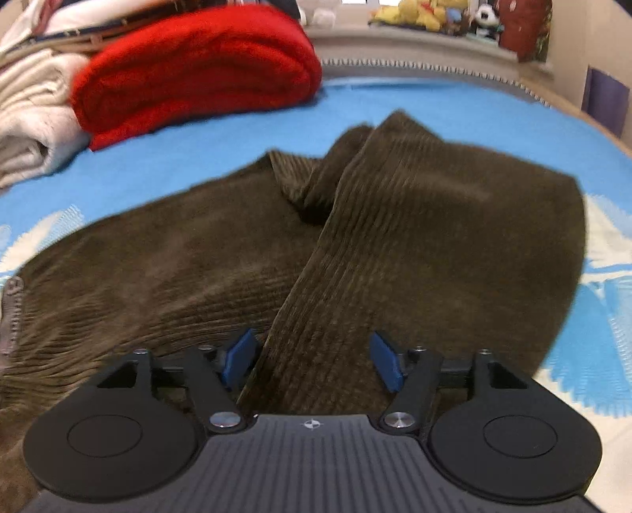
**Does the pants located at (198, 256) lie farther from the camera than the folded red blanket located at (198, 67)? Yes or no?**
No

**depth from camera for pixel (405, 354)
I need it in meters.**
Its depth is about 0.094 m.

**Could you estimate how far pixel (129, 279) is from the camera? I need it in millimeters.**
Roughly 211 mm.

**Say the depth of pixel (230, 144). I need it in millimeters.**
414 mm from the camera.

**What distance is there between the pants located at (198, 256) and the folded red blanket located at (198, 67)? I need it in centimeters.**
Around 47.2 cm, point to point.

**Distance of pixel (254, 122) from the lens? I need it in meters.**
I'd say 0.467 m.

